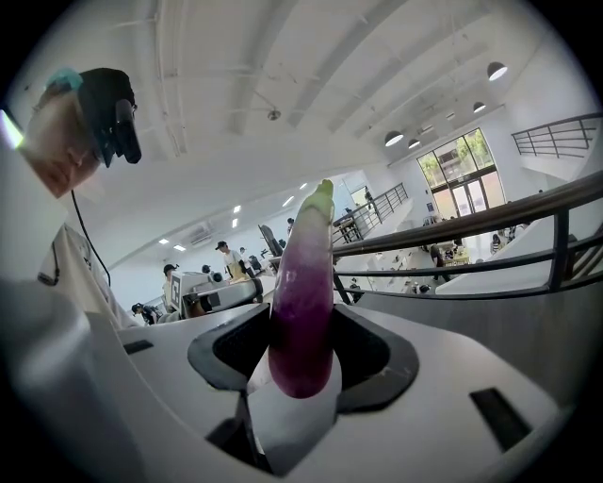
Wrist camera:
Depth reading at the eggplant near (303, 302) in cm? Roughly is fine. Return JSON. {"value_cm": 9}
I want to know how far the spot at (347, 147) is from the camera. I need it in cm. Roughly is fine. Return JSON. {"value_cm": 419}
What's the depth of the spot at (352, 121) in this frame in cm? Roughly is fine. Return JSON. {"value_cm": 356}
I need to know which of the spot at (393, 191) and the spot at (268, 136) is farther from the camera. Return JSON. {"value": "spot at (393, 191)"}
